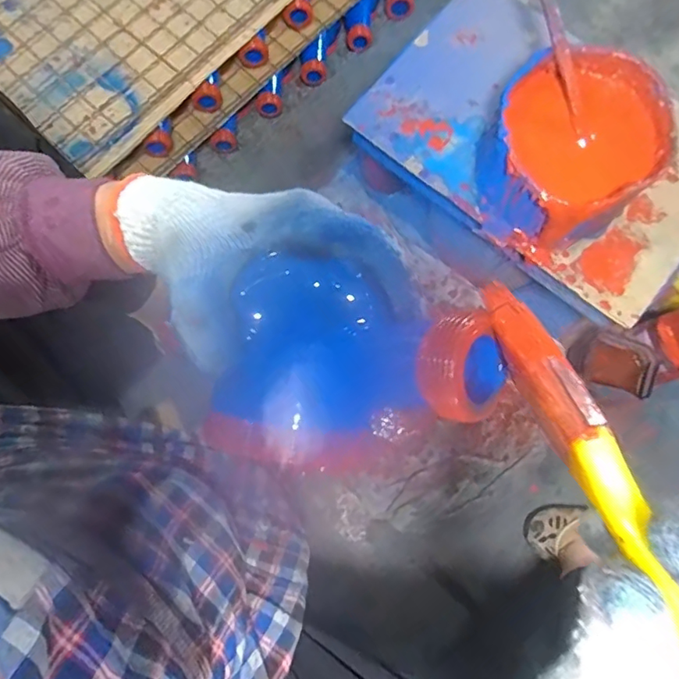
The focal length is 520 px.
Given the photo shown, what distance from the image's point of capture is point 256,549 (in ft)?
1.501

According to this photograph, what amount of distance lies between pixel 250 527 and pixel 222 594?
10.2 centimetres

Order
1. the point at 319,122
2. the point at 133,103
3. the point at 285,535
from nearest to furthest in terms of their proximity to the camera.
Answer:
the point at 285,535
the point at 133,103
the point at 319,122

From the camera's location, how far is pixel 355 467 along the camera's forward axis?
71.9cm

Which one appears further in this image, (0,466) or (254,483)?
(254,483)

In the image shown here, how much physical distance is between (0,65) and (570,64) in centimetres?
65.4

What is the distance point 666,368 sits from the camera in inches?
25.63

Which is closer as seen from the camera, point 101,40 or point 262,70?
point 101,40

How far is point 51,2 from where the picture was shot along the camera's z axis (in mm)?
660

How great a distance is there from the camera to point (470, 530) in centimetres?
68.4

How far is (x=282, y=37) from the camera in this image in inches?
29.94

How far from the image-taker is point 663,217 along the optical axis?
21.19 inches

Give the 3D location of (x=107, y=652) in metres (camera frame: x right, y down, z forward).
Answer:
(-0.101, 0.135, 0.226)

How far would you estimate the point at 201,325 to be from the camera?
0.222 meters

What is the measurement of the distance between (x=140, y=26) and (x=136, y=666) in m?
0.700

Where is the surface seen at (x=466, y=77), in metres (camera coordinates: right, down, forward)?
(0.143, -0.295, 0.579)

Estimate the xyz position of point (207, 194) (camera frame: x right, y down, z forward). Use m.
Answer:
(-0.068, -0.074, 0.265)

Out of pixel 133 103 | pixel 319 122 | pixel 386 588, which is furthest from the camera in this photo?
pixel 319 122

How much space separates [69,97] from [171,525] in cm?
53.7

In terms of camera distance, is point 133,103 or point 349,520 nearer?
point 133,103

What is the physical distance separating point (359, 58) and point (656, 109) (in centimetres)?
52.4

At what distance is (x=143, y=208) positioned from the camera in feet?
0.867

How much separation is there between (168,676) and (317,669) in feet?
0.561
